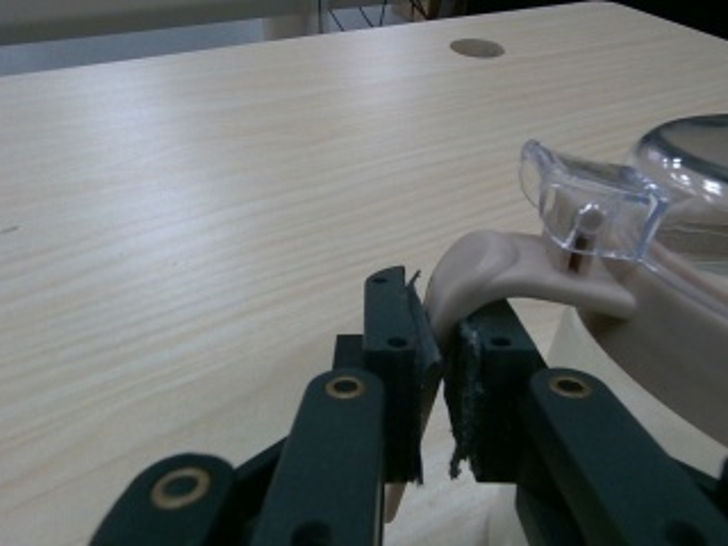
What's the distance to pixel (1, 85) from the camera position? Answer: 36.0 centimeters
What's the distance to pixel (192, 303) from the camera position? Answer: 20.8 centimeters
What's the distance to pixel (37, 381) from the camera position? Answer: 18.0 centimeters
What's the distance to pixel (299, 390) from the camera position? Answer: 17.8 centimeters
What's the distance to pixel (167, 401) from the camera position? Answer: 17.5 centimeters
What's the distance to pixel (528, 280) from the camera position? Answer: 8.7 centimeters
